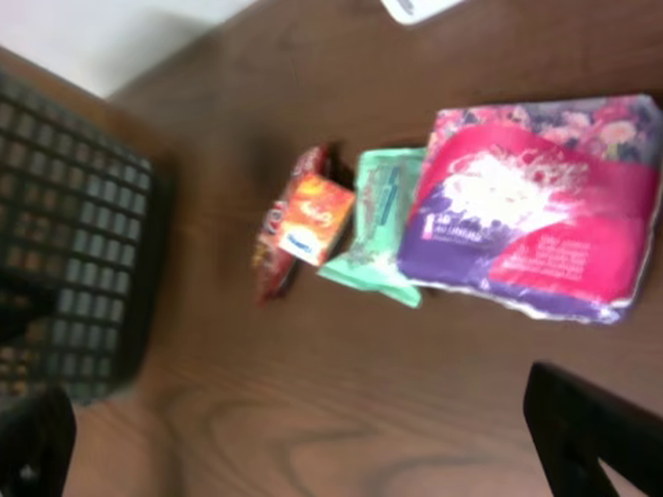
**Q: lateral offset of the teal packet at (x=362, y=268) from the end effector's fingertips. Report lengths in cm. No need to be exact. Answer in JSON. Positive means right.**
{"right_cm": 6}

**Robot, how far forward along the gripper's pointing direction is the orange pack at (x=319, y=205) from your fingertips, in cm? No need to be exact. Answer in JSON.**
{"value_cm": 30}

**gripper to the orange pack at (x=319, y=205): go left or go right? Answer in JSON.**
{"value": "right"}

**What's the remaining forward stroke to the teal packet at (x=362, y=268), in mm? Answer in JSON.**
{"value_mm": 228}

